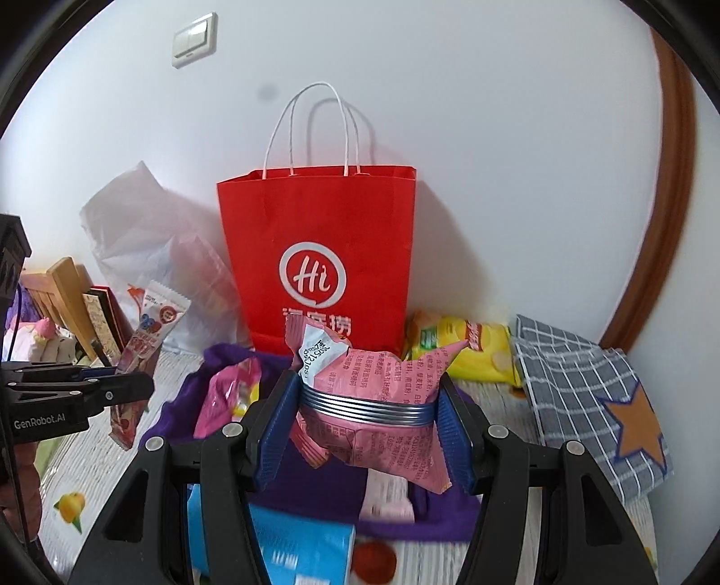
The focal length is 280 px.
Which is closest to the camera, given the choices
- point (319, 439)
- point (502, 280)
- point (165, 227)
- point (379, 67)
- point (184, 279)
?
point (319, 439)

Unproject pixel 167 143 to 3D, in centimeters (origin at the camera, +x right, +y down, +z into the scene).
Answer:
(-33.5, -27.6, 31.8)

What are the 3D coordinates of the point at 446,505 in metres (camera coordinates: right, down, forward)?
(0.076, 0.188, 0.205)

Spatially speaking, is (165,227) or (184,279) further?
(184,279)

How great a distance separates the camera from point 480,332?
0.402 m

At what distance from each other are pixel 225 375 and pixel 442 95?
435 millimetres

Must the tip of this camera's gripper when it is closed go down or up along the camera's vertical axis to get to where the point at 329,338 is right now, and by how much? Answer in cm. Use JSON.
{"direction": "up", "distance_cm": 2.3}

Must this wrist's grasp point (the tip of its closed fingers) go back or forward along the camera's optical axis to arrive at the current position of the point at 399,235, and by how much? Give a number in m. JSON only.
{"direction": "forward", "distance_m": 0.140}

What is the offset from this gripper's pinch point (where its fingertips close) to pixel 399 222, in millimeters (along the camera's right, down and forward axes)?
(32, -118, 132)

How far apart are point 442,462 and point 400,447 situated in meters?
0.024

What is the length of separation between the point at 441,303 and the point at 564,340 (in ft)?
0.828

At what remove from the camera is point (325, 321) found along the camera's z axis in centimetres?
34.8

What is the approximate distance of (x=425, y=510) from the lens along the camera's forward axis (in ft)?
0.699

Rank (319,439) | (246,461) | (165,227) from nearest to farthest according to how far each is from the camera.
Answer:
(246,461) < (319,439) < (165,227)

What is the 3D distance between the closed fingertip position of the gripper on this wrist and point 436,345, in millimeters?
269

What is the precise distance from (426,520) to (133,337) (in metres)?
0.286

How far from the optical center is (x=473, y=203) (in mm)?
345

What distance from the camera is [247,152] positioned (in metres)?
0.331

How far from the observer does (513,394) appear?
350 mm

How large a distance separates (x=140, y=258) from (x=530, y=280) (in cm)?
58.4

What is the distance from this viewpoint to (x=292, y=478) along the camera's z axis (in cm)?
25.2

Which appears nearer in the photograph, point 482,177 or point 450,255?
point 482,177

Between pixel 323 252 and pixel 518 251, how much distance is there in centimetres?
29.1

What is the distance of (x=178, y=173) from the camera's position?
1.154 ft

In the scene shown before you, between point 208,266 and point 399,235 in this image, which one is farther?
point 208,266

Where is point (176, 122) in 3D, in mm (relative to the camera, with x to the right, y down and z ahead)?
(-309, -300, 297)

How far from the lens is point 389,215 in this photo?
0.853 ft
